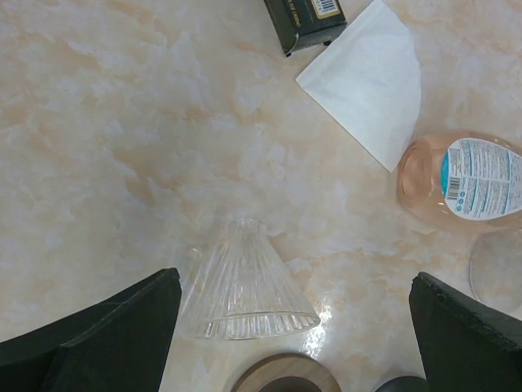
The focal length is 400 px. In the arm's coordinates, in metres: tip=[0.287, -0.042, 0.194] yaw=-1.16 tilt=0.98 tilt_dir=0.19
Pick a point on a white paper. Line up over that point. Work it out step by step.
White paper: at (364, 80)
Spot straight below the gripper: (224, 271)
Gap right in the picture: about 0.120 m
Gap up in the picture: about 0.168 m
Picture right, in the arm's axes = (cos(yaw), sin(yaw)) = (cos(-1.16), sin(-1.16)) = (0.399, -0.917)
Picture up, in the arm's axes = (-sin(yaw), cos(yaw)) = (0.917, 0.399)
Move = gap right * picture right + gap up * picture up = 0.120 * (0.399, -0.917) + 0.168 * (0.917, 0.399) = (0.202, -0.043) m
Goal = tip + move = (0.287, -0.042) + (0.202, -0.043) = (0.489, -0.085) m
Distance to move = sqrt(0.202^2 + (-0.043)^2) = 0.207 m
Lined up already (within 0.02 m)? 0.207 >= 0.02, so no
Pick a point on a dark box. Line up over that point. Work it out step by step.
Dark box: at (306, 13)
Spot straight below the gripper: (224, 271)
Gap right in the picture: about 0.053 m
Gap up in the picture: about 0.195 m
Picture right, in the arm's axes = (cos(yaw), sin(yaw)) = (cos(-1.16), sin(-1.16)) = (0.399, -0.917)
Picture up, in the arm's axes = (-sin(yaw), cos(yaw)) = (0.917, 0.399)
Move = gap right * picture right + gap up * picture up = 0.053 * (0.399, -0.917) + 0.195 * (0.917, 0.399) = (0.200, 0.029) m
Goal = tip + move = (0.287, -0.042) + (0.200, 0.029) = (0.487, -0.013) m
Distance to move = sqrt(0.200^2 + 0.029^2) = 0.202 m
Lined up already (within 0.02 m)? 0.202 >= 0.02, so no
